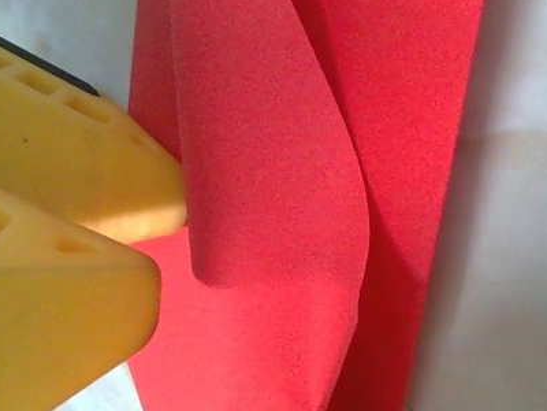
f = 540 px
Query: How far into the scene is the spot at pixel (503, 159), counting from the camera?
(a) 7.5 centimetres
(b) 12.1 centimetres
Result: (a)
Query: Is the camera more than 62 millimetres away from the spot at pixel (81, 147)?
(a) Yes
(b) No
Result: (a)
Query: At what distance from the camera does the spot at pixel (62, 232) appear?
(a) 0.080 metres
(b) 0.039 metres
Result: (a)
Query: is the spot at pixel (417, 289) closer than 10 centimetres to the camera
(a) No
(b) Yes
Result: (b)
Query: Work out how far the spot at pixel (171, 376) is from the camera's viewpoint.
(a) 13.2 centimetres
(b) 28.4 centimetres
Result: (a)
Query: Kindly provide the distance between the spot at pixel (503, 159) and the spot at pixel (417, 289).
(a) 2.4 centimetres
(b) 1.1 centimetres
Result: (a)
